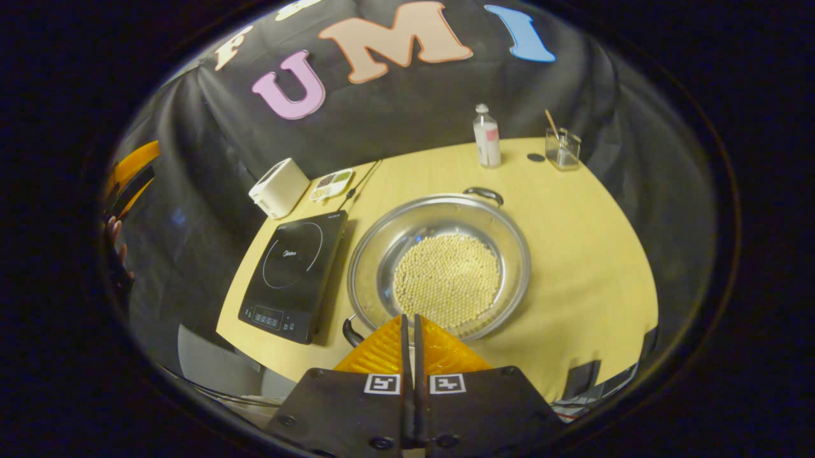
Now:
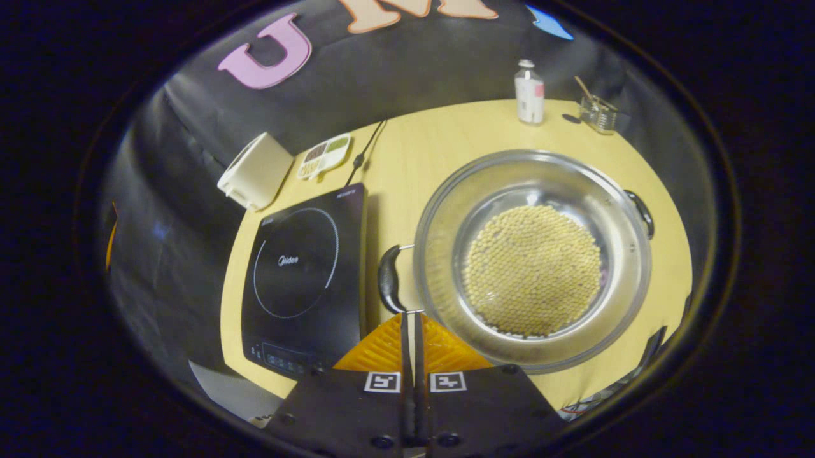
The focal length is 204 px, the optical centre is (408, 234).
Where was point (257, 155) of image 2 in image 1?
[282, 176]
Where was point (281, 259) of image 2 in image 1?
[285, 252]
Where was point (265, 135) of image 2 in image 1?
[289, 160]
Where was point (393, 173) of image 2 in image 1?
[371, 206]
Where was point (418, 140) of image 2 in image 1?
[397, 180]
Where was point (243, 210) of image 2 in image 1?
[265, 216]
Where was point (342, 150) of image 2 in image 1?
[344, 182]
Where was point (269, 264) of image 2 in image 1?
[277, 256]
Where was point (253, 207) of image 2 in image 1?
[273, 216]
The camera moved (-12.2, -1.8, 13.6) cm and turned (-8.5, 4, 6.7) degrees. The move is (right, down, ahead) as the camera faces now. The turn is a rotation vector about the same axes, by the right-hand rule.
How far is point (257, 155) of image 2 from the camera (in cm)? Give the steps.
Same point in image 1: (282, 176)
Lens distortion: too large to triangulate
Estimated depth ≈ 40.5 cm
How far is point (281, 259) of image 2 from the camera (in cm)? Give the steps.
Same point in image 1: (285, 252)
Lens distortion: too large to triangulate
Estimated depth ≈ 28.1 cm
